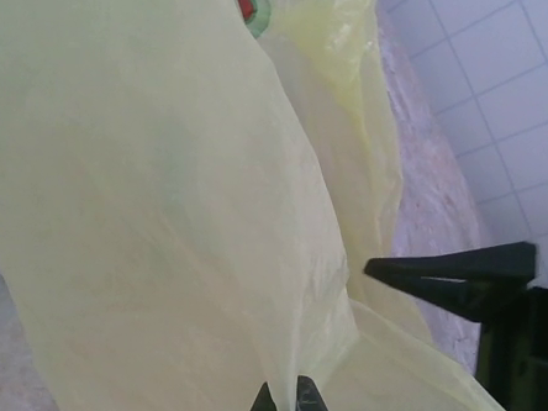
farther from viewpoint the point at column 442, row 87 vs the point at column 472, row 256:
The point at column 442, row 87
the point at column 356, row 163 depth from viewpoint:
38.6 cm
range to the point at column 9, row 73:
23.7 cm
